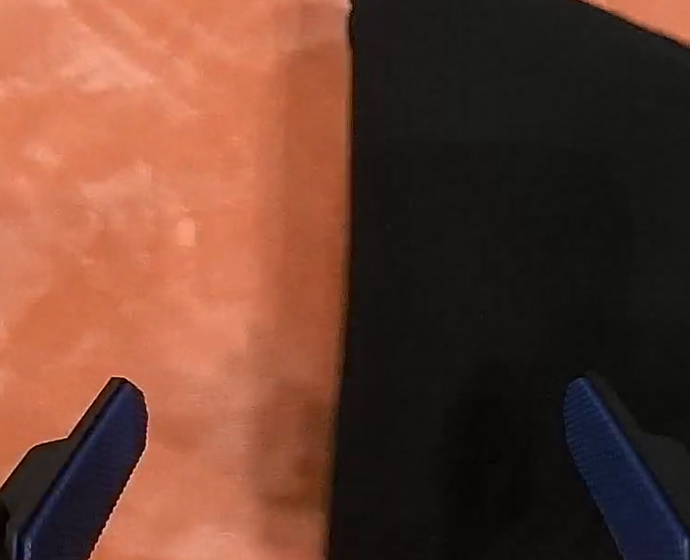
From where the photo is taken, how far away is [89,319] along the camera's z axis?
0.624 feet

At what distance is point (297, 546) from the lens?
172 mm

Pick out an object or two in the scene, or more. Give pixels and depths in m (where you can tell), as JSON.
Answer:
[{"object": "orange blanket", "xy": [34, 128], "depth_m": 0.214}, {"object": "folded black pants", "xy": [613, 257]}]

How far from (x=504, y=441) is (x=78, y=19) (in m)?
0.26

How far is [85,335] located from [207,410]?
2.04 inches

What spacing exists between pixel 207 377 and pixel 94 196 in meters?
0.09

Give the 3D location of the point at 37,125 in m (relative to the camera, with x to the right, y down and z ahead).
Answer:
(-0.134, -0.064, 0.215)

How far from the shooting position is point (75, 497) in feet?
0.28

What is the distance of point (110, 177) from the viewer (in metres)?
0.21

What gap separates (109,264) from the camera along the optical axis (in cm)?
19.7

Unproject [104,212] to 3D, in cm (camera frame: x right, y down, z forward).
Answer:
(-9.2, -2.4, 20.4)

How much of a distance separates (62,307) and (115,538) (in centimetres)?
8.5

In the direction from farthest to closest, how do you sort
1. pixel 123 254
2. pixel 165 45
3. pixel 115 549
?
1. pixel 165 45
2. pixel 123 254
3. pixel 115 549

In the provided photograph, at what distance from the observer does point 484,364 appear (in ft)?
0.54

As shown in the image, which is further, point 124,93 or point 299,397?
point 124,93

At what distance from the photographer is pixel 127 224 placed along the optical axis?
0.20m

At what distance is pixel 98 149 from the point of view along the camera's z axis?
0.697 feet

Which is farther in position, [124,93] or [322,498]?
[124,93]
